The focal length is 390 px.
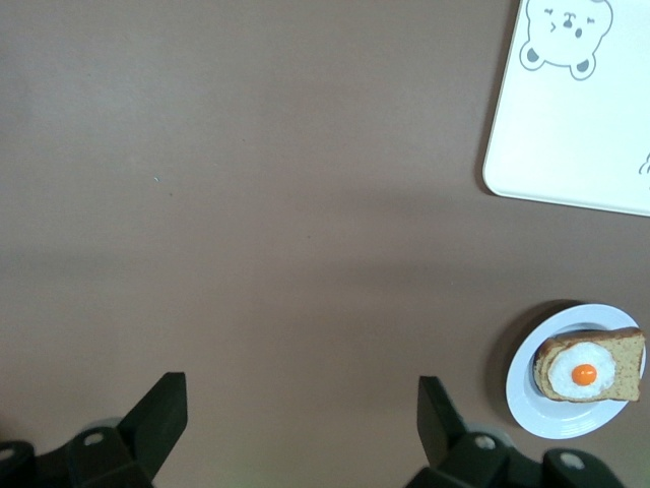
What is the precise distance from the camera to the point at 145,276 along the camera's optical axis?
478 mm

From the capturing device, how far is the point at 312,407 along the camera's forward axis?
556 millimetres

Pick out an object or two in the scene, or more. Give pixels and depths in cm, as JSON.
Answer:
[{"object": "plate", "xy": [520, 390], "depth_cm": 56.6}]

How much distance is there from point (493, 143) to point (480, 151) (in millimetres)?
18

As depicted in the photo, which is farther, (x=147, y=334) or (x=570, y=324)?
(x=570, y=324)

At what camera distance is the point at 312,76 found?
0.449 meters

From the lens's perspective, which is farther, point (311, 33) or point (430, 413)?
point (311, 33)

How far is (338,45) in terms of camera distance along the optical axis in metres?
0.445

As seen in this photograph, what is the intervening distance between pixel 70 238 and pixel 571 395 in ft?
2.311

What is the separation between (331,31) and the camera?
1.443ft

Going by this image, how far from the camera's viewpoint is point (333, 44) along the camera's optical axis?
0.444m

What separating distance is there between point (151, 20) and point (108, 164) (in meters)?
0.161

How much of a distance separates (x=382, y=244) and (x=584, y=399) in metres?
0.385

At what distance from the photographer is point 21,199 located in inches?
17.26

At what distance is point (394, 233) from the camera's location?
51.0 centimetres

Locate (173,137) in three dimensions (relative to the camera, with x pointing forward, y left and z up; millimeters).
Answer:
(444, 176, 125)

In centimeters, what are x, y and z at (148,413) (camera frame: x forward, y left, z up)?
(12.7, 5.8, -5.3)

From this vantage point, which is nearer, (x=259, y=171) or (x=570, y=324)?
(x=259, y=171)
